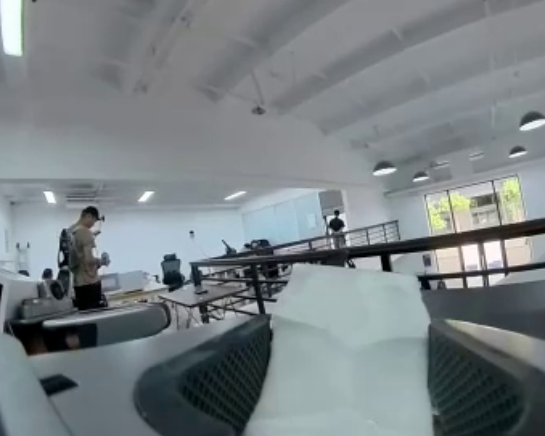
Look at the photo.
Q1. Does the gap between the lens and the spot at x=301, y=234 exceed 7.9 meters? Return JSON.
A1. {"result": false}

Q2. Distance, the spot at x=317, y=53 to the spot at x=520, y=45 (m)? Return JSON.
A2. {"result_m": 3.69}

Q3. Give me the depth of the spot at x=171, y=139. Give it in m. Return JSON.
A3. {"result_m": 4.00}

Q4. Please verify whether the lens is less than 2 meters from the spot at x=253, y=4. Return JSON.
A4. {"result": false}

Q5. is the spot at x=397, y=79 further away than 2 meters from cam
Return JSON.
A5. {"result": true}

Q6. I'd like the distance from the camera to the spot at x=528, y=200. Give it in m. Return JSON.
A6. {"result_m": 4.01}

Q7. The spot at x=317, y=53 is how far from the camera (m)? Return JSON.
A7. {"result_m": 3.34}

